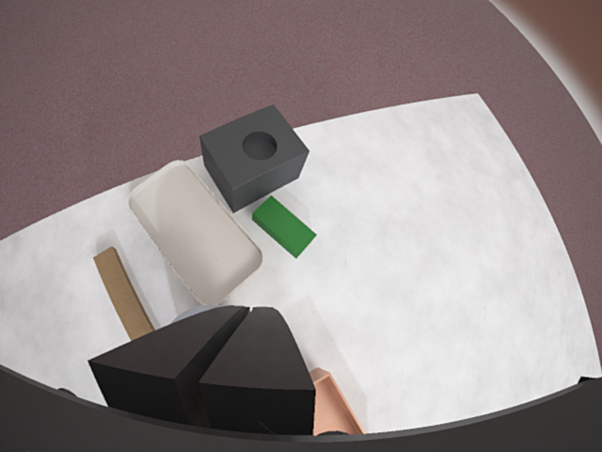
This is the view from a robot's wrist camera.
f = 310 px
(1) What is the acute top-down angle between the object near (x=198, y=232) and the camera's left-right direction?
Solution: About 46°.
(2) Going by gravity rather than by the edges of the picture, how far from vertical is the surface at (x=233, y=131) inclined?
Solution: About 90°.
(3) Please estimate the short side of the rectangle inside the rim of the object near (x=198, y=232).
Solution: About 3.6 inches.
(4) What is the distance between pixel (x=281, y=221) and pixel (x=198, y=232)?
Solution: About 4.0 inches.
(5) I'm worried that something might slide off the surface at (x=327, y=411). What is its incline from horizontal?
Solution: About 0°.
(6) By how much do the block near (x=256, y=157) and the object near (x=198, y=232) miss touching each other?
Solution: About 0.2 inches.
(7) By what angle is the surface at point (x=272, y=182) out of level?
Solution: About 90°.
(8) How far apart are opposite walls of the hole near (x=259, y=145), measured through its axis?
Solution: About 1.6 inches.
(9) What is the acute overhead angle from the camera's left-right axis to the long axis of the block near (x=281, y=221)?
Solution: About 40°.
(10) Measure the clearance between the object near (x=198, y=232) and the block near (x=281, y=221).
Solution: About 0.7 inches.
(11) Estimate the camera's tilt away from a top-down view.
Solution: About 22°.
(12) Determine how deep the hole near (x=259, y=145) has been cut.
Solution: About 0.6 inches.
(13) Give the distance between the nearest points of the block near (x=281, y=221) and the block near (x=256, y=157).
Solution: About 0.4 inches.
